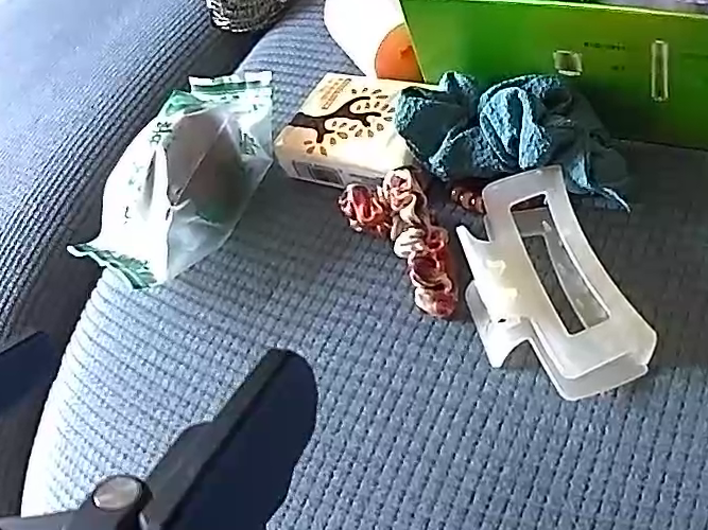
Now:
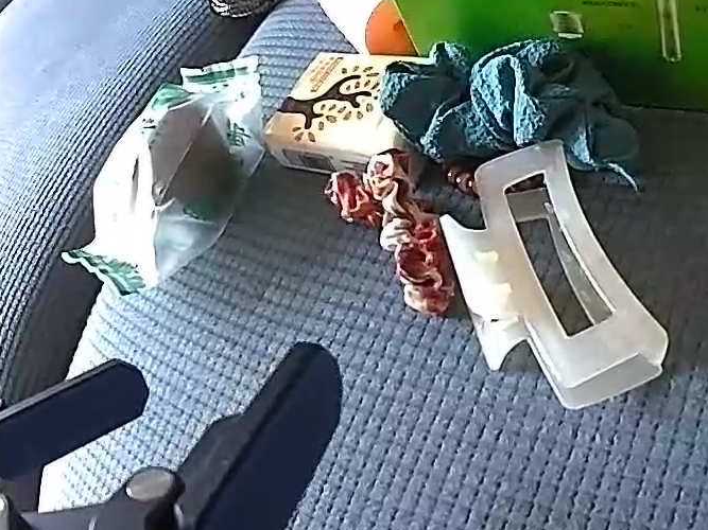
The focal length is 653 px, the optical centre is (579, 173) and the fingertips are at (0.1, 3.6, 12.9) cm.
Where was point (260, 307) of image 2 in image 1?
[268, 307]
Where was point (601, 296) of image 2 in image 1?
[599, 302]
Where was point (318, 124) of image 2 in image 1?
[330, 139]
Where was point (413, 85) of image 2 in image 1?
[427, 109]
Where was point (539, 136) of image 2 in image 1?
[542, 161]
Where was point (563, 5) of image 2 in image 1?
[565, 46]
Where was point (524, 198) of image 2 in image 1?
[526, 216]
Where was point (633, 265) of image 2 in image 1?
[621, 278]
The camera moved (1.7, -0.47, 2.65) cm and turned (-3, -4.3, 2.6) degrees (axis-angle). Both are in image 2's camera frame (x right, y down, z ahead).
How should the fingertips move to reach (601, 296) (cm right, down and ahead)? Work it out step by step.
Same point in image 1: (599, 302)
Lens distortion: small
Corrected for the turn = (599, 302) rotated by (3, 4.3, -2.6) degrees = (653, 265)
Parallax in x = 653 - 601 = 52 px
Pixels from centre = 653 - 579 = 74 px
Depth = (focal length * move right - pixels from centre * move ahead) / parallax = (653 * 1.7 - 74 * 2.65) / 52 = (1110.1 - 196.1) / 52 = 914 / 52 = 17.6 cm
Right of the camera = (x - centre x) * depth / focal length = (601 - 579) * 17.6 / 653 = 0.6 cm
Down from the camera = (y - centre y) * depth / focal length = (296 - 173) * 17.6 / 653 = 3.3 cm
From the fingertips = (right, down, depth) - fingertips = (0.6, 3.3, 17.6) - (0.1, 3.6, 12.9) = (0.5, -0.3, 4.7) cm
Between the fingers? no
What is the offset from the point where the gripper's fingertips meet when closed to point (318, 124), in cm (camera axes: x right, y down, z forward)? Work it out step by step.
Same point in image 1: (330, 139)
Lens distortion: large, but it mostly cancels out here
Corrected for the turn = (330, 139) rotated by (3, 4.3, -2.6) degrees = (382, 116)
Parallax in x = 382 - 318 = 64 px
Pixels from centre = 382 - 579 = -197 px
Depth = (focal length * move right - pixels from centre * move ahead) / parallax = (653 * 1.7 - (-197) * 2.65) / 64 = (1110.1 - (-522.05)) / 64 = 1632.15 / 64 = 25.5 cm
Right of the camera ≈ -10.8 cm
Down from the camera ≈ -2.0 cm
From the fingertips = (right, down, depth) - fingertips = (-10.8, -2.0, 25.5) - (0.1, 3.6, 12.9) = (-10.9, -5.6, 12.6) cm
Between the fingers? no
